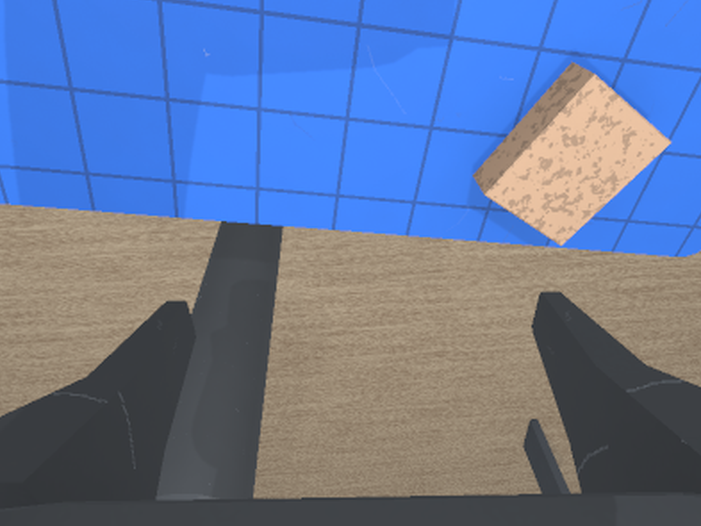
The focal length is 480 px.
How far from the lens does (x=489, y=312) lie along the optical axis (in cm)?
155.7

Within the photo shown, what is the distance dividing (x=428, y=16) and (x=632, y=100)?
101mm

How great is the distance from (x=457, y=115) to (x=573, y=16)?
0.190 feet

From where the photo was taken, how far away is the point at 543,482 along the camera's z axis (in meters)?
1.808

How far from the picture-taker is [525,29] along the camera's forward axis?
192mm

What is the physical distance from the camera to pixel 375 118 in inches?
8.29

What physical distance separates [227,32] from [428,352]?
1.543m

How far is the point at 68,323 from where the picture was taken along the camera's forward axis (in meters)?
1.482

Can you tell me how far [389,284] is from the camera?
1.465 meters

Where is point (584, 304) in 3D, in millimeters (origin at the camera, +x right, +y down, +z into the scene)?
(756, 131, 1559)

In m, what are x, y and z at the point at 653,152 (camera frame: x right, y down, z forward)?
(0.130, -0.047, 0.204)

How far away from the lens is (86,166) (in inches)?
8.50

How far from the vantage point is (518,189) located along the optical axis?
0.211m

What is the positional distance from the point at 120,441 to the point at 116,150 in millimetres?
174
